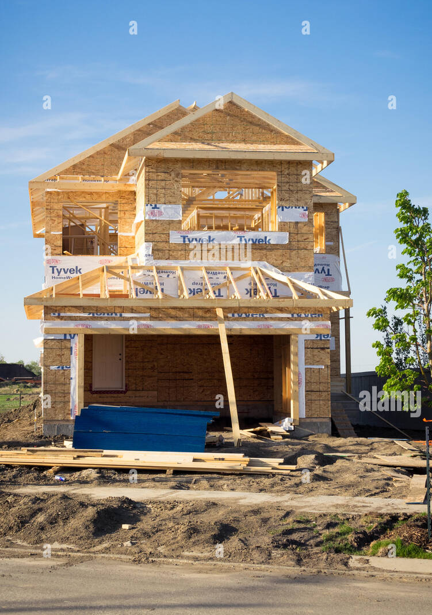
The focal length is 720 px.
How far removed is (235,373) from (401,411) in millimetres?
6964

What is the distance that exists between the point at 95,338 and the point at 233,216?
1020 cm

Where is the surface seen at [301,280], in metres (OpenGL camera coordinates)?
(2.79, 0.90, -23.62)

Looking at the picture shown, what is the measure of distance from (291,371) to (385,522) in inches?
457

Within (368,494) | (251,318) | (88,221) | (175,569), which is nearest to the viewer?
(175,569)

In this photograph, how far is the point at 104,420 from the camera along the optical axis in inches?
648

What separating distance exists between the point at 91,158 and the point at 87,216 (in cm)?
354

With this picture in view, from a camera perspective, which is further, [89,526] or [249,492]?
[249,492]

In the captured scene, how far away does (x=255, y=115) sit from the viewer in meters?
23.8

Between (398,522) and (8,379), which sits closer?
(398,522)

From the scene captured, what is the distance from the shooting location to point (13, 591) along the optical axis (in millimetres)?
7174

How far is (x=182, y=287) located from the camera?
22.6m

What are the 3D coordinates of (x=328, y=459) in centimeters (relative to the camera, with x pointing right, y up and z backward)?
(252, -339, -1627)

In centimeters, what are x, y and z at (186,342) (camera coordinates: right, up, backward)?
(-103, -121, -2536)

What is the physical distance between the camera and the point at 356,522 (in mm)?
10223

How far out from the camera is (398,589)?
24.6 feet

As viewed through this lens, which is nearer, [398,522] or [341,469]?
[398,522]

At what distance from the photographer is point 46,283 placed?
26.4 meters

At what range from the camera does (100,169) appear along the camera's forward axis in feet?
90.0

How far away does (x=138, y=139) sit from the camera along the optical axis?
1101 inches

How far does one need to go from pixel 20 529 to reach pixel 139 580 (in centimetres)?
292

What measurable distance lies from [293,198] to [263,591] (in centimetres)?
1754

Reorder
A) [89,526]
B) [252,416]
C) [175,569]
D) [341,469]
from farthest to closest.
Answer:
1. [252,416]
2. [341,469]
3. [89,526]
4. [175,569]
